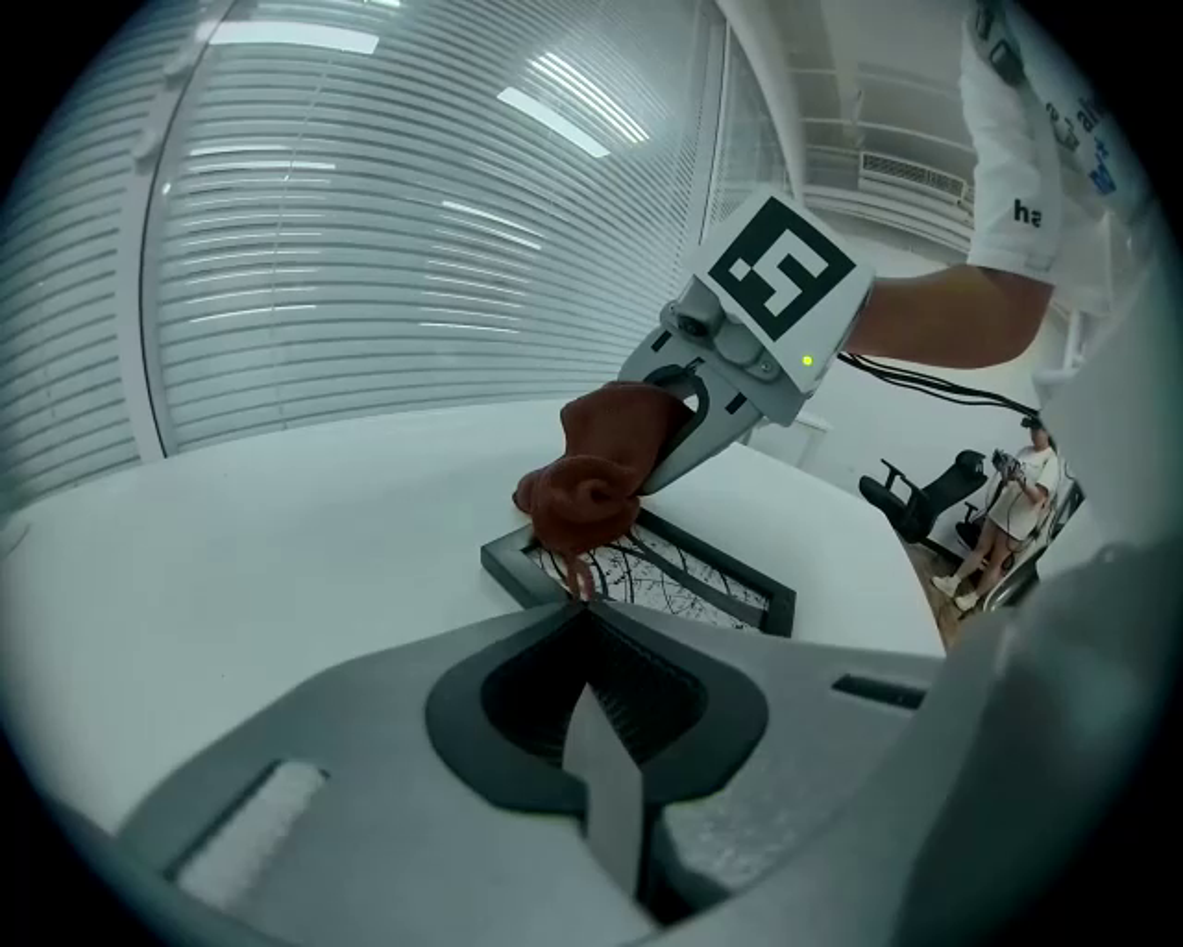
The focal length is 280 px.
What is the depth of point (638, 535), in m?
0.18
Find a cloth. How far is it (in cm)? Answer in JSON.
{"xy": [581, 502], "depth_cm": 15.8}
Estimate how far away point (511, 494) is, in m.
0.21
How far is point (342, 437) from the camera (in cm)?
23.7
